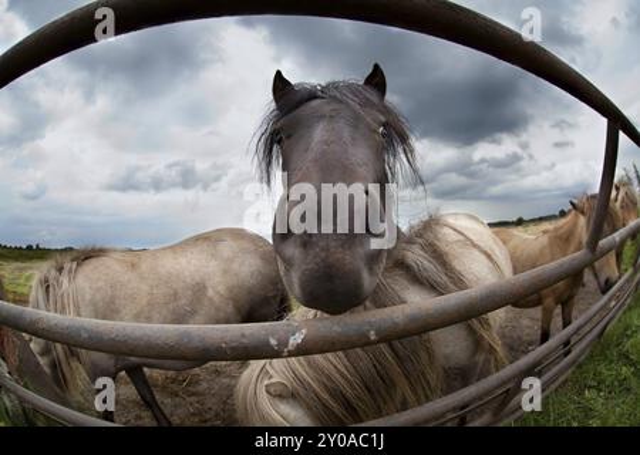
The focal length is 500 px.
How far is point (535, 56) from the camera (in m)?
0.833
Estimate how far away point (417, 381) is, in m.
1.347
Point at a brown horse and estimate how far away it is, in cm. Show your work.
Position in the image: (396, 360)
Edges: (245, 423), (507, 252)
Size in the image = √((507 − 245)² + (423 − 252)²) = 313 px
Actual size ≈ 84.9 cm
Distance = focal length × actual size / size in the image = 500 × 84.9 / 313 = 135.6 cm
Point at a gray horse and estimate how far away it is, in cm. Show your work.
Position in the image: (155, 297)
Edges: (33, 340), (275, 266)
Size in the image = √((275 − 33)² + (340 − 266)²) = 253 px
Actual size ≈ 139.9 cm
Distance = focal length × actual size / size in the image = 500 × 139.9 / 253 = 276.5 cm
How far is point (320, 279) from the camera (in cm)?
88.5
